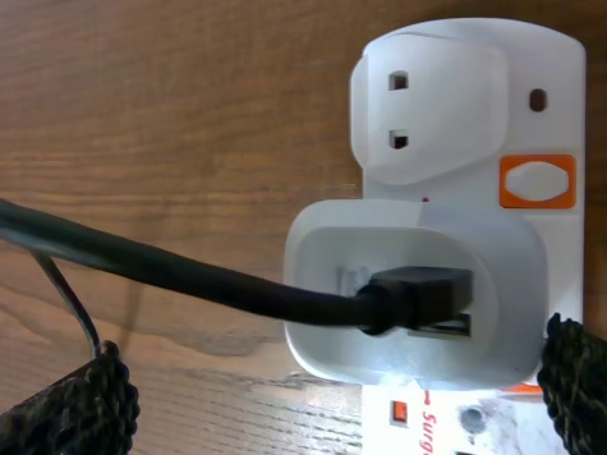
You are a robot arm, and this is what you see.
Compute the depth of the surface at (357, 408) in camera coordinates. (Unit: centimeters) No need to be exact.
17cm.
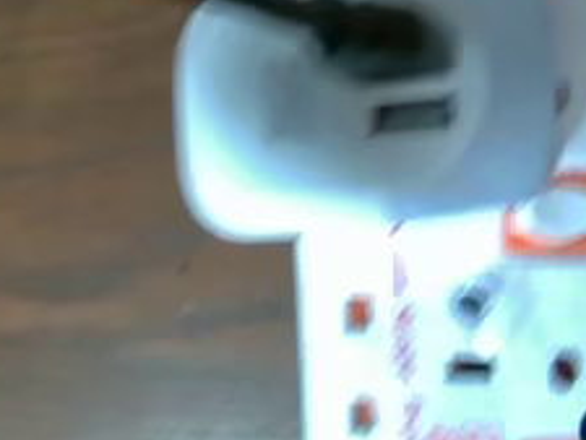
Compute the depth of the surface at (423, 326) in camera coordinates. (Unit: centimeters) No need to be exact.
19cm.
